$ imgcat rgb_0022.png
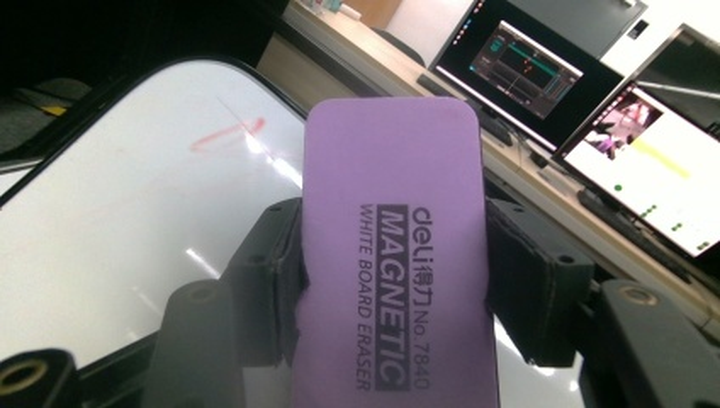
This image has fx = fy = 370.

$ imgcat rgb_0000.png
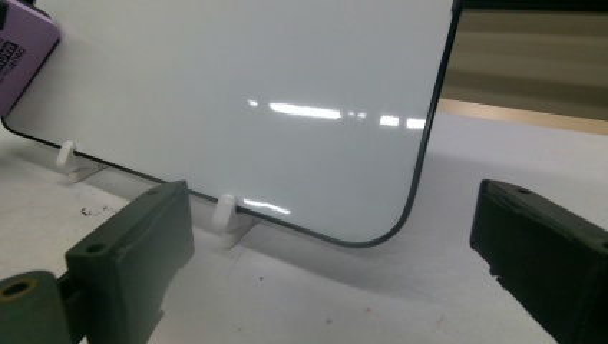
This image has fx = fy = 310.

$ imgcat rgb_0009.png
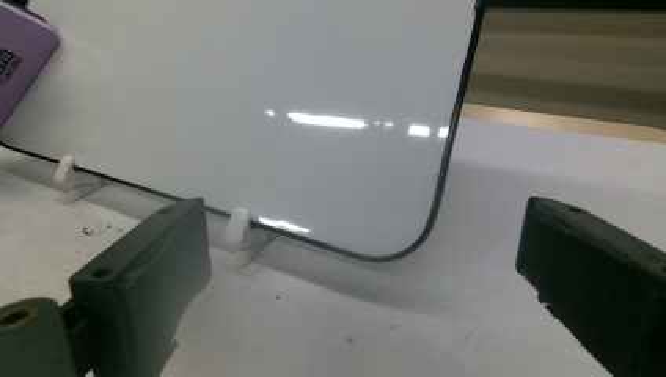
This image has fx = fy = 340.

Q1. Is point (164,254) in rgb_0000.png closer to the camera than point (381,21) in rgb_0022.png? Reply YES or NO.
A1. YES

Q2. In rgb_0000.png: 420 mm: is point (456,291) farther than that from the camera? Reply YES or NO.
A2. NO

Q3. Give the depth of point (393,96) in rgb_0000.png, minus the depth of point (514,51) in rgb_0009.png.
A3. -1046 mm

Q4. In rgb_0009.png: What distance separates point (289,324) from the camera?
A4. about 174 mm

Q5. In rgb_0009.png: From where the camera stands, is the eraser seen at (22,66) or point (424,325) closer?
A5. point (424,325)

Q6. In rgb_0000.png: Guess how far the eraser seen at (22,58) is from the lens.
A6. about 276 mm

